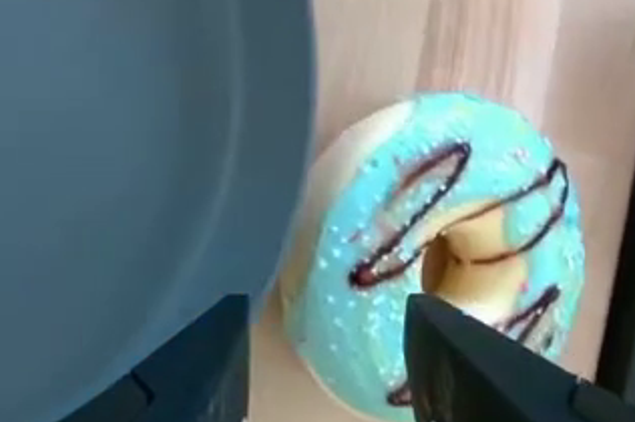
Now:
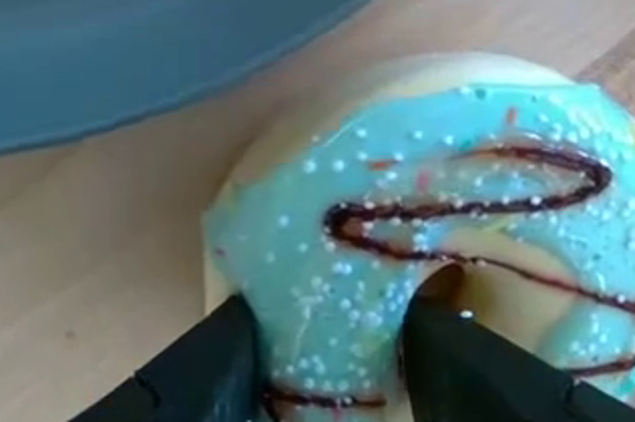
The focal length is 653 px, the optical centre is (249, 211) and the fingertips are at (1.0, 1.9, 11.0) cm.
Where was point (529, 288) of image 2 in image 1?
[477, 221]
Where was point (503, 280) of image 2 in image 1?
[461, 227]
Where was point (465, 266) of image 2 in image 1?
[437, 238]
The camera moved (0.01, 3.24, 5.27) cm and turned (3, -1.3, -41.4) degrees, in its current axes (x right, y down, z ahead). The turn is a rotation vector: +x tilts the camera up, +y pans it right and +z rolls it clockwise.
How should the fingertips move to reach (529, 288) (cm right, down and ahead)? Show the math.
Match in image 1: (477, 221)
Lens distortion: small
Corrected for the turn = (477, 221) rotated by (-3, 1.3, 41.4) degrees = (418, 409)
Disparity in y = 409 - 288 = 121 px
Pixels from centre = 409 - 211 = 198 px
Depth = (focal length · move down - pixels from centre · move ahead) / disparity = (653 · 3.24 - 198 · 5.27) / 121 = (2115.72 - 1043.46) / 121 = 1072.26 / 121 = 8.9 cm
Right of the camera = (x - centre x) · depth / focal length = (529 - 249) · 8.9 / 653 = 3.8 cm
Down from the camera = (y - centre y) · depth / focal length = (288 - 211) · 8.9 / 653 = 1.0 cm
Offset = (right, down, depth) - fingertips = (3.8, 1.0, 8.9) - (1.0, 1.9, 11.0) = (2.8, -0.9, -2.1) cm
Between the fingers? maybe
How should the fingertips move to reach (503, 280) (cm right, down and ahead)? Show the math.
Match in image 1: (461, 227)
Lens distortion: small
Corrected for the turn = (461, 227) rotated by (-3, 1.3, 41.4) degrees = (401, 402)
Disparity in y = 402 - 280 = 122 px
Pixels from centre = 402 - 211 = 191 px
Depth = (focal length · move down - pixels from centre · move ahead) / disparity = (653 · 3.24 - 191 · 5.27) / 122 = (2115.72 - 1006.57) / 122 = 1109.15 / 122 = 9.1 cm
Right of the camera = (x - centre x) · depth / focal length = (503 - 249) · 9.1 / 653 = 3.5 cm
Down from the camera = (y - centre y) · depth / focal length = (280 - 211) · 9.1 / 653 = 1.0 cm
Offset = (right, down, depth) - fingertips = (3.5, 1.0, 9.1) - (1.0, 1.9, 11.0) = (2.5, -0.9, -1.9) cm
Between the fingers? maybe
